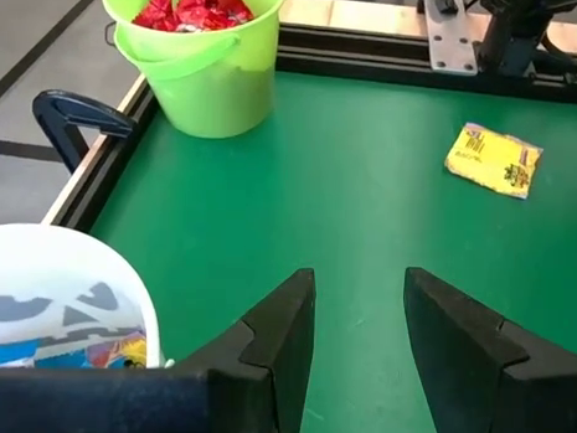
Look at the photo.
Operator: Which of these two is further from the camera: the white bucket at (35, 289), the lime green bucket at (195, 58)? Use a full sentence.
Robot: Of the white bucket at (35, 289) and the lime green bucket at (195, 58), the camera is farther from the lime green bucket.
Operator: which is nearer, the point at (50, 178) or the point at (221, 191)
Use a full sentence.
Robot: For the point at (50, 178) versus the point at (221, 191), closer to the camera is the point at (221, 191).
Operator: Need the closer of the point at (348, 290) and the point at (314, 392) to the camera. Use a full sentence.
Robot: Comparing how far the point at (348, 290) and the point at (314, 392) are from the camera, the nearer is the point at (314, 392).
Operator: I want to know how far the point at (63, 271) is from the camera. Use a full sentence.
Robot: The distance between the lens and the point at (63, 271) is 8.5 in.
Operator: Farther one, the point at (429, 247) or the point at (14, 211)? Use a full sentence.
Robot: Of the point at (429, 247) and the point at (14, 211), the more remote from the camera is the point at (14, 211).
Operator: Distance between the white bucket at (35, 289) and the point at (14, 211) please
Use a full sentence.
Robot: Taking depth into account, the white bucket at (35, 289) and the point at (14, 211) are 57.0 in apart.
